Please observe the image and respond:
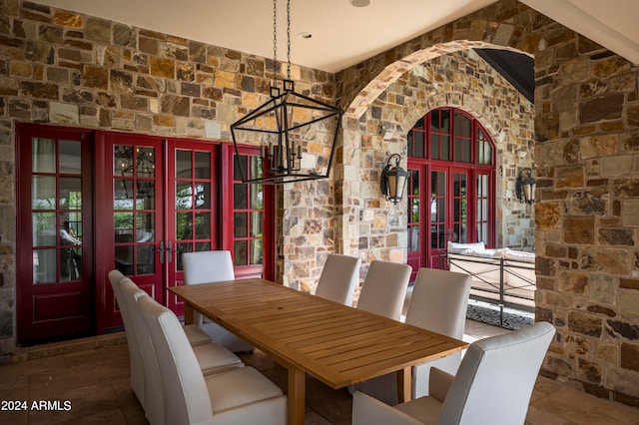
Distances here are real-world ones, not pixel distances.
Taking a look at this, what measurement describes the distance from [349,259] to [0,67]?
3430 millimetres

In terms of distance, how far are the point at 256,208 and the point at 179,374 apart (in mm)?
3460

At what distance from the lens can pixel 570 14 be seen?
6.84 ft

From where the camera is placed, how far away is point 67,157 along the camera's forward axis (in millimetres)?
3990

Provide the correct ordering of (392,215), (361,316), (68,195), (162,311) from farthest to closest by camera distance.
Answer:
(392,215)
(68,195)
(361,316)
(162,311)

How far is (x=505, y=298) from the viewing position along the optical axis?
456cm

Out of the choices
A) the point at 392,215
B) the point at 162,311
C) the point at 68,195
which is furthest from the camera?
the point at 392,215

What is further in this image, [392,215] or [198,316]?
[392,215]

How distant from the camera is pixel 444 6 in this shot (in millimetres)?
3693

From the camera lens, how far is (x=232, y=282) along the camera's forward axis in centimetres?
370

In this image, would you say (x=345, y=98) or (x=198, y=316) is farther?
(x=345, y=98)

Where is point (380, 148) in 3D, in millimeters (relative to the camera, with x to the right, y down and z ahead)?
(910, -954, 6184)

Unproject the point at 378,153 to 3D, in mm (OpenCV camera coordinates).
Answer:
(878, -878, 6168)

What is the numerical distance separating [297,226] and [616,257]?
330 centimetres

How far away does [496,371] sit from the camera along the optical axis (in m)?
1.38

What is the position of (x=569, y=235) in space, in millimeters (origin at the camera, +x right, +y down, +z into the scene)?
(1875, 176, 3129)

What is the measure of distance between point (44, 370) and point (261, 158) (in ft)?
9.85

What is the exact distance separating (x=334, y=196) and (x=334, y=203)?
9 centimetres

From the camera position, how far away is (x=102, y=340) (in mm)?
3969

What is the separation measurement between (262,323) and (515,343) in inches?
57.2

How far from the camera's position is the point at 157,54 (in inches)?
170

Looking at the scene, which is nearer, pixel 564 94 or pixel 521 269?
pixel 564 94

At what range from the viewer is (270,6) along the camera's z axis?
369 cm
